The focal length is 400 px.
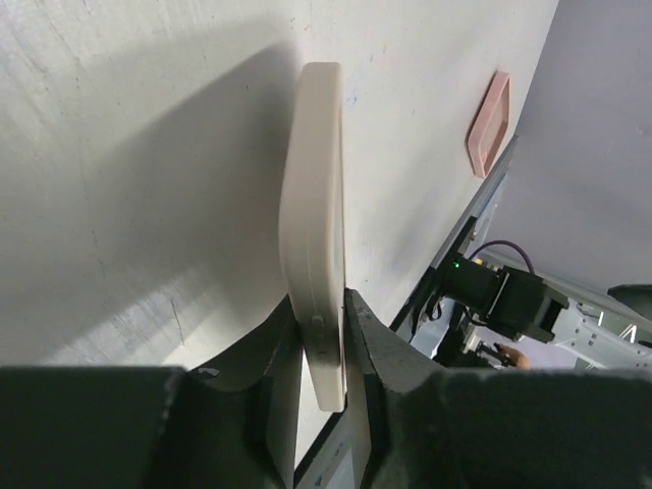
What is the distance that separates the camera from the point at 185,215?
11.9 centimetres

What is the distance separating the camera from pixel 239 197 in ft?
0.44

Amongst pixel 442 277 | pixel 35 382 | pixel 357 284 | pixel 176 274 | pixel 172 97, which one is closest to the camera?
pixel 35 382

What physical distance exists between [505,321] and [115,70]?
1.686 ft

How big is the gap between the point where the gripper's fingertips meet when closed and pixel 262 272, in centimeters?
3.2

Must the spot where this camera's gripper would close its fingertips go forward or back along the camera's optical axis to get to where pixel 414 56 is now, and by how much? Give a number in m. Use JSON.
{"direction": "forward", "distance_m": 0.057}

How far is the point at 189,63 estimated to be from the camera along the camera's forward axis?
9.8cm

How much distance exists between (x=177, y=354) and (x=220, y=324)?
2.1 centimetres

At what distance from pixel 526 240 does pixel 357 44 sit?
2.640 feet

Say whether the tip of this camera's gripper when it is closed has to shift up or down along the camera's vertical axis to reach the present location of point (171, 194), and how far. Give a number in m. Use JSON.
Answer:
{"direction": "up", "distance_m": 0.033}

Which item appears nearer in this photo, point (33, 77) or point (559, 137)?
point (33, 77)

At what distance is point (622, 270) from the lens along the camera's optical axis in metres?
0.76

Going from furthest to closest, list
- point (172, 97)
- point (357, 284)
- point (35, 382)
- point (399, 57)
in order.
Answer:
point (357, 284) → point (399, 57) → point (172, 97) → point (35, 382)

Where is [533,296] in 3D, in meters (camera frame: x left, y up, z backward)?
(-0.257, -0.058, -0.498)

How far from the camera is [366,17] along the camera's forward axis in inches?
6.10

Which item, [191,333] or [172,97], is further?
[191,333]

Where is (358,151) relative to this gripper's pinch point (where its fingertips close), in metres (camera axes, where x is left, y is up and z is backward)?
(-0.017, 0.066, -0.048)

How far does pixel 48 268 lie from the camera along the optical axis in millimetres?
90

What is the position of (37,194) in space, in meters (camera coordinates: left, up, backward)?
(0.060, 0.012, -0.082)

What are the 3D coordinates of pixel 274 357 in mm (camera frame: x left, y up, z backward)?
(11, -22, -84)

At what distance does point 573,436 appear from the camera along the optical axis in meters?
0.03

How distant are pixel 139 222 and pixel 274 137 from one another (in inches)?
2.17

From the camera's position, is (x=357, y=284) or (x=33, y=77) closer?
(x=33, y=77)

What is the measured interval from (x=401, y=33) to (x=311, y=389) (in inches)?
9.36

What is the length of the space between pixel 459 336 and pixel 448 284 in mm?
2680

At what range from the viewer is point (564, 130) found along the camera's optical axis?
655 mm

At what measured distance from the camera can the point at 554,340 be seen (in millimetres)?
510
